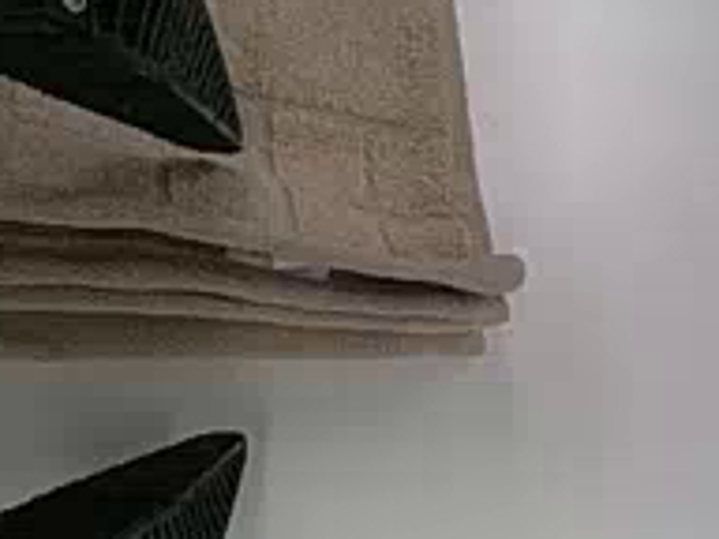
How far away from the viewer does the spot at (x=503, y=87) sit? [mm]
290
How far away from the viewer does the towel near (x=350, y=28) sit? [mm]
262
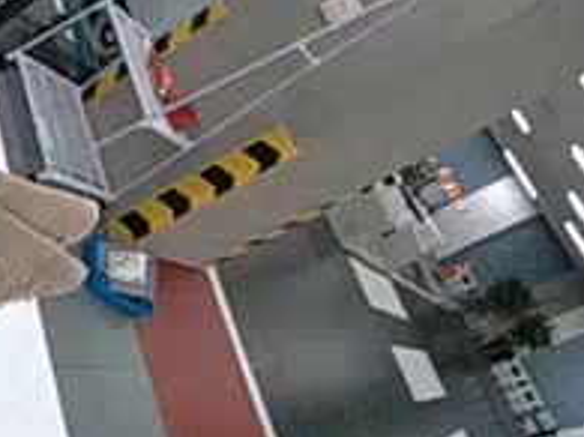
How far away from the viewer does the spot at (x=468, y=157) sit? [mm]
14549
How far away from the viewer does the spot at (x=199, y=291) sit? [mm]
3047
